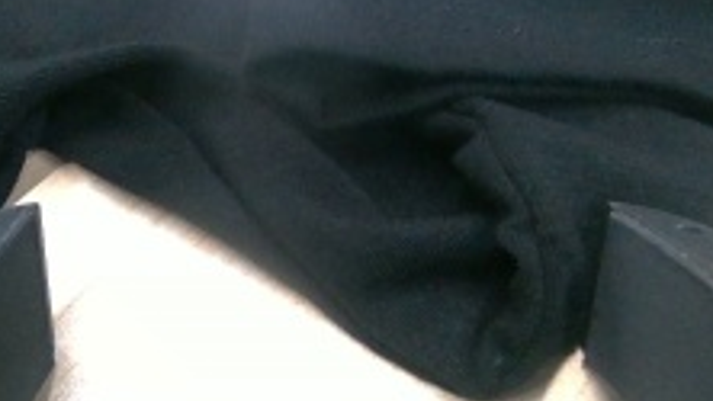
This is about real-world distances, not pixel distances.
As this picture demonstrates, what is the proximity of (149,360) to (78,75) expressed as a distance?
4.4 centimetres

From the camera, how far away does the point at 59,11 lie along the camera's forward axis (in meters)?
0.122

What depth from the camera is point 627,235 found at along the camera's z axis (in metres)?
0.086

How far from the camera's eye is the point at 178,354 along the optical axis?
0.086 metres

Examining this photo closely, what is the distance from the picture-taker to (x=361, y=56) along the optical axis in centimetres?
9.5

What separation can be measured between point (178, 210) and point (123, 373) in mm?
24

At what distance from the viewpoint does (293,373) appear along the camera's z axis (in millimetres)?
89

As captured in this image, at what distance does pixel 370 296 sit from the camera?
0.090 meters

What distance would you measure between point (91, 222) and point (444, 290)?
5.0 cm

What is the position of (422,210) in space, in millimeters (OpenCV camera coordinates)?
(9, 1, 98)

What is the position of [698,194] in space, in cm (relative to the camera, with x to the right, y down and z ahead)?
(4.5, -0.1, 10.1)

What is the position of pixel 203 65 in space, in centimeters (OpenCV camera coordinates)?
(-2.3, -2.0, 10.1)

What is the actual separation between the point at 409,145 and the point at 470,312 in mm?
25

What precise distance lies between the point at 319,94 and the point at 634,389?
5.3 centimetres

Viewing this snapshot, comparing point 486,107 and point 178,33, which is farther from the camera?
point 178,33

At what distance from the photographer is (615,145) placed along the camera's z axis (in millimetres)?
99

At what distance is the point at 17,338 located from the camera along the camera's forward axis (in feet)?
0.254

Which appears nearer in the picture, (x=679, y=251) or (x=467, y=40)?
(x=679, y=251)

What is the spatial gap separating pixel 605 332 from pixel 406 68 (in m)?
0.042

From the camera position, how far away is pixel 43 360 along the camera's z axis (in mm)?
83

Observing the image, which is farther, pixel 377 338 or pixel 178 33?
pixel 178 33
